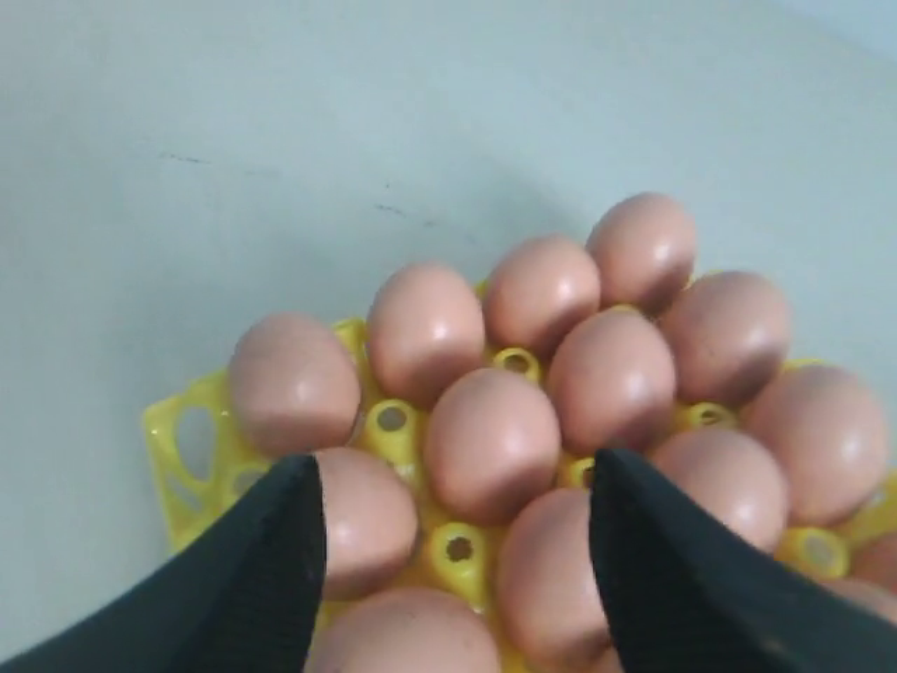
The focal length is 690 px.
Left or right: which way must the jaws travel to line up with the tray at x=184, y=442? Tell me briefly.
Easy: left.
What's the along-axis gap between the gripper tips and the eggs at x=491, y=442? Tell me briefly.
Around 7 cm forward.
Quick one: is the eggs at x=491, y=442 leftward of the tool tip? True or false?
False.
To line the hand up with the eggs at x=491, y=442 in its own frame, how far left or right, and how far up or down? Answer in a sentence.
The gripper should go 1 cm right and 3 cm down.
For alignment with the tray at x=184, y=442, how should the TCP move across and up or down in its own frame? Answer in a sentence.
In the gripper's own frame, pointing the fingers straight at the tray at x=184, y=442 calls for a shift of 10 cm left and 6 cm down.
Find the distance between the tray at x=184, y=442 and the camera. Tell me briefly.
Roughly 26 cm from the viewpoint.
